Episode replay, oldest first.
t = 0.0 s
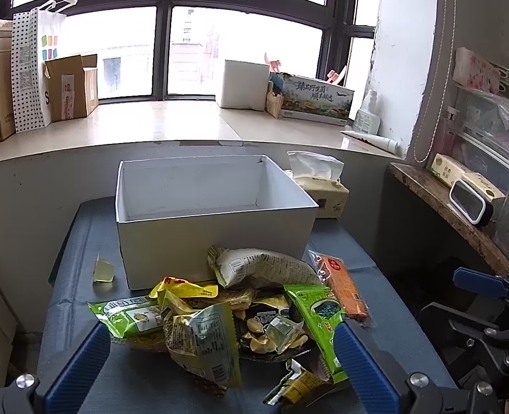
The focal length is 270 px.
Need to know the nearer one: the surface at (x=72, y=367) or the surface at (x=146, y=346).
The surface at (x=72, y=367)
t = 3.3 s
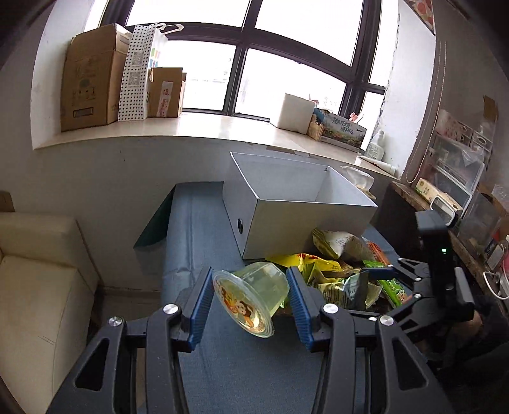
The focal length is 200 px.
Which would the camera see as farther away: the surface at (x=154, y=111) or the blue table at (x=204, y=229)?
The surface at (x=154, y=111)
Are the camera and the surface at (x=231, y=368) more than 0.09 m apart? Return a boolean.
True
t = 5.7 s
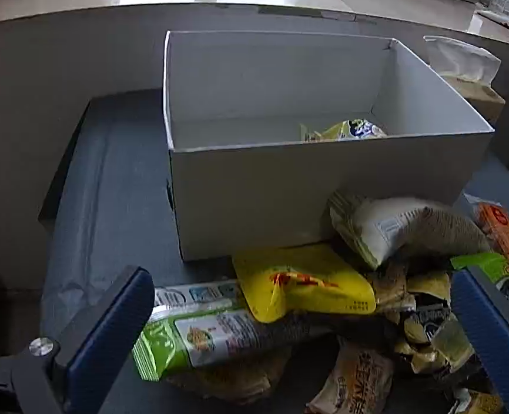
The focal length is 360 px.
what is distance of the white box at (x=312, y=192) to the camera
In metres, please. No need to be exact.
0.27 m
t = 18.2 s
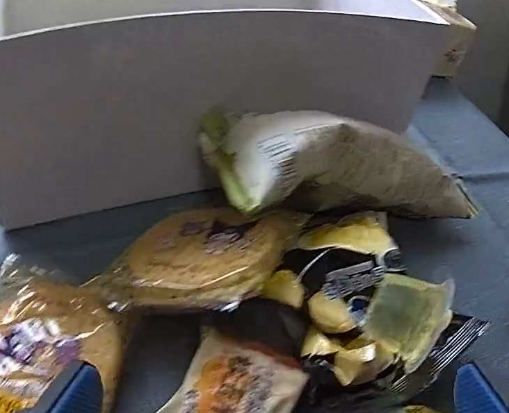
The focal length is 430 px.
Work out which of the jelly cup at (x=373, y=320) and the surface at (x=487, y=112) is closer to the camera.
The jelly cup at (x=373, y=320)
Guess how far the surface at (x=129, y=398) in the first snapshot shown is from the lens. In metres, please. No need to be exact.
0.22 m
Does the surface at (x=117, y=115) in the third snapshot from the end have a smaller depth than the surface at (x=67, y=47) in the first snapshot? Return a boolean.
True
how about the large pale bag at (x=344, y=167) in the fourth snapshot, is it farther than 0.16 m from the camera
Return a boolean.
True
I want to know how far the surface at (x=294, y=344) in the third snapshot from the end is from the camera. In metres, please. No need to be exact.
0.22 m
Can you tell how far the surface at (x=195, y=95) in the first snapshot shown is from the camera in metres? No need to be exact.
1.04 m
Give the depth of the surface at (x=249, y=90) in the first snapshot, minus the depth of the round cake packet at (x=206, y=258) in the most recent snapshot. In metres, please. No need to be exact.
0.72 m
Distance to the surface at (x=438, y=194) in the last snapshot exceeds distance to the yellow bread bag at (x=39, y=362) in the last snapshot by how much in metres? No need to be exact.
0.09 m
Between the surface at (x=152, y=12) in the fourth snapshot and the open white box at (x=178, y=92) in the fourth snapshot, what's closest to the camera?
The open white box at (x=178, y=92) in the fourth snapshot
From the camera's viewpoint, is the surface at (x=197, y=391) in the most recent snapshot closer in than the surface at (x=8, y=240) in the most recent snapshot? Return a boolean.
True
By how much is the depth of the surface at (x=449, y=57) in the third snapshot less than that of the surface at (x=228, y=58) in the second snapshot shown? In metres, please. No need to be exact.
0.32 m
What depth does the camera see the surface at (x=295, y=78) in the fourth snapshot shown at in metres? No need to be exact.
0.23 m
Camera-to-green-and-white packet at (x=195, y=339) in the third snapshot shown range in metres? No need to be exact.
0.20 m
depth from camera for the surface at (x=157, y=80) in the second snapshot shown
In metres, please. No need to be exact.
0.54 m
